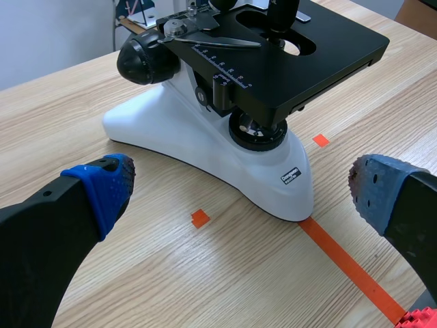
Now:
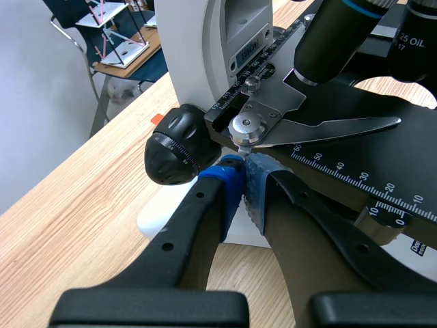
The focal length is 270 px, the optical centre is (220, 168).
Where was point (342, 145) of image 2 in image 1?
[221, 49]
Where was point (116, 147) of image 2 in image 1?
[109, 72]
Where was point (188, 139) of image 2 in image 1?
[150, 48]
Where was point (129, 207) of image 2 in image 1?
[102, 114]
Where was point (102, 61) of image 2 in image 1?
[129, 17]
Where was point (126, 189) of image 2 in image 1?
[105, 102]
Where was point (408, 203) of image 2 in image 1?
[234, 77]
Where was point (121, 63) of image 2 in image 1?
[145, 24]
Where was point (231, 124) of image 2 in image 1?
[167, 23]
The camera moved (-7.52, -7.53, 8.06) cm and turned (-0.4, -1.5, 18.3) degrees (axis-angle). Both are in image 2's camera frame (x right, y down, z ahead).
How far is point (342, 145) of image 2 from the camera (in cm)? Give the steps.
In image 1: (221, 49)
Lens distortion: small
Without the rotation = (221, 49) rotated by (0.4, 1.5, -18.3) degrees = (190, 52)
Shift in x = 190 - 342 = -152 px
Pixels from centre = 190 - 220 = -30 px
Depth = (focal length · move right - pixels from centre · move ahead) / shift = (270 · (-7.52) - (-30) · 8.06) / (-152) = (-2030.4 - (-241.8)) / (-152) = -1788.6 / (-152) = 11.8 cm
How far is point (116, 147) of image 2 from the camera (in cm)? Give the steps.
In image 1: (109, 72)
Lens distortion: small
Without the rotation = (109, 72) rotated by (0.4, 1.5, -18.3) degrees = (92, 109)
Shift in y = 109 - 147 = -38 px
Pixels from centre = 109 - 168 = -59 px
Depth = (focal length · move down - pixels from centre · move ahead) / shift = (270 · (-7.53) - (-59) · 8.06) / (-38) = (-2033.1 - (-475.54)) / (-38) = -1557.56 / (-38) = 41.0 cm
